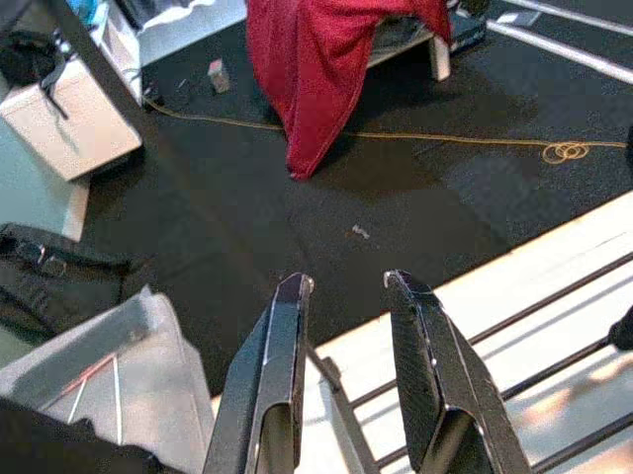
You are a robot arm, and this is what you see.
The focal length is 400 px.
Comparing how far pixel [420, 344] and pixel [270, 21] are from the camera, the nearer is pixel [420, 344].
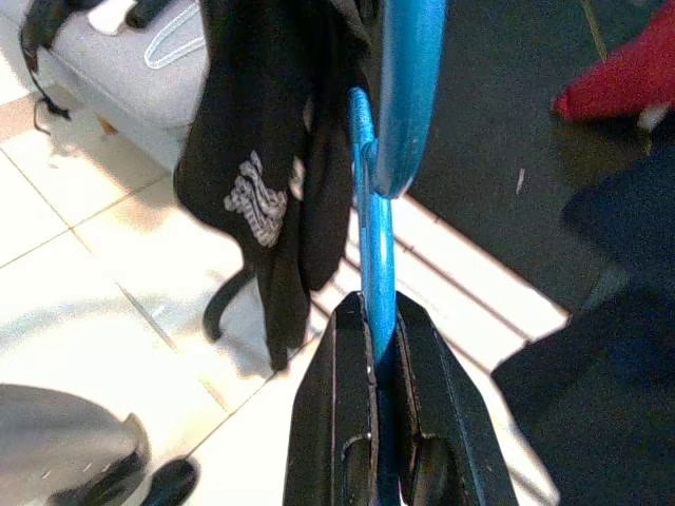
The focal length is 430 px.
Comparing how far pixel [184, 376] and pixel [477, 395] are from the camera, the nearer is pixel [477, 395].
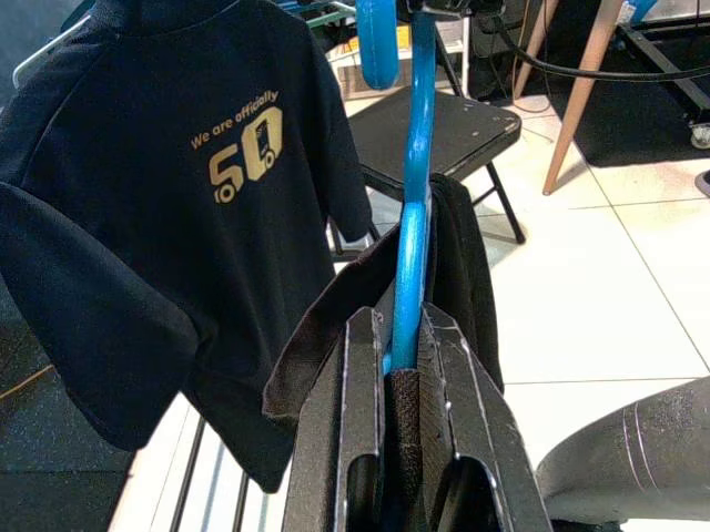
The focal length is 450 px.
Comparing how far pixel [336, 115] and pixel [138, 268] are from the camera, the nearer is pixel [138, 268].
